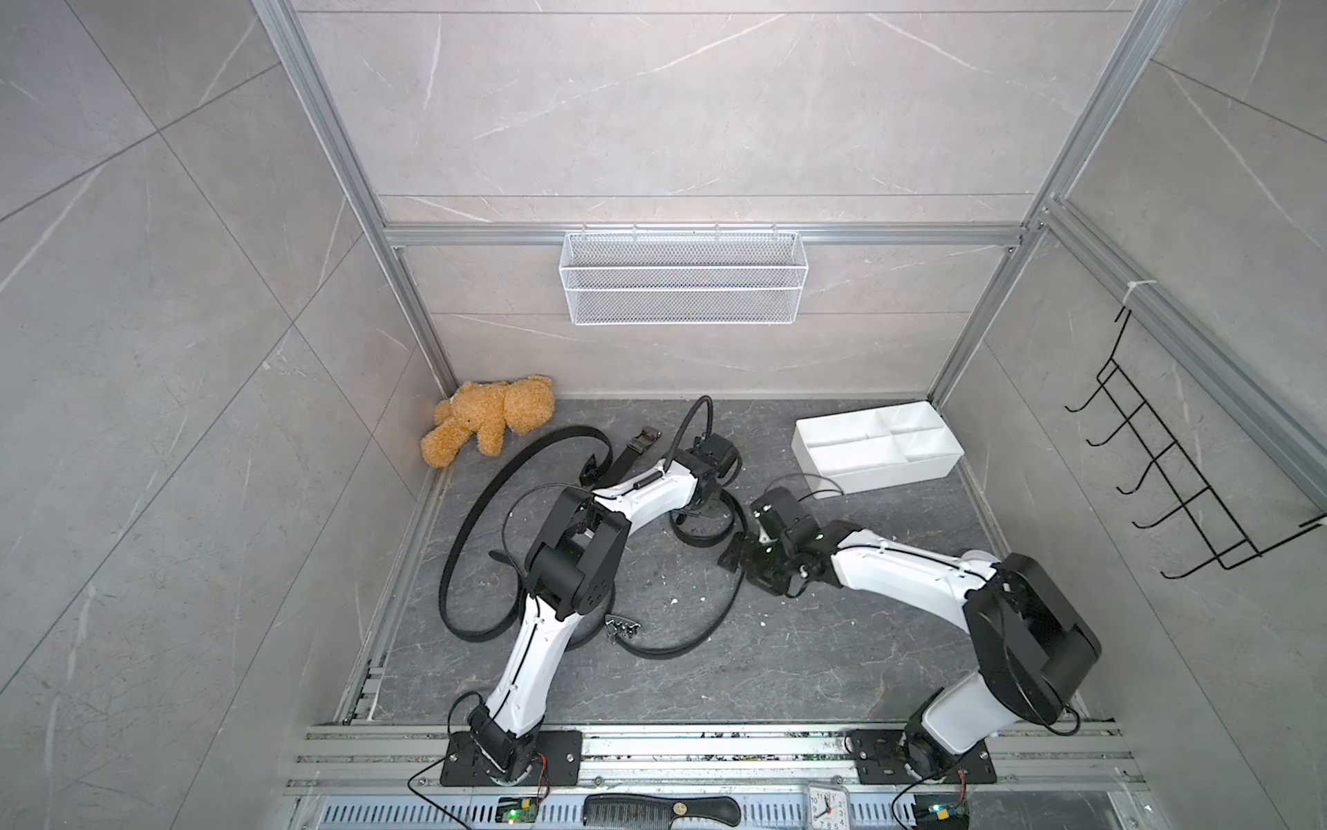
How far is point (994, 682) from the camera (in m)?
0.480
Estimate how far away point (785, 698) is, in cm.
81.0
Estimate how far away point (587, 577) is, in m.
0.563
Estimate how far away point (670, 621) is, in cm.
88.6
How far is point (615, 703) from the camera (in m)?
0.805
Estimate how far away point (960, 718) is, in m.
0.588
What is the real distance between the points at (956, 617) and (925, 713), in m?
0.236
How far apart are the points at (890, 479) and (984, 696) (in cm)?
60.8
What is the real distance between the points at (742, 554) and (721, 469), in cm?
14.1
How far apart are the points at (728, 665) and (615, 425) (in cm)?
58.2
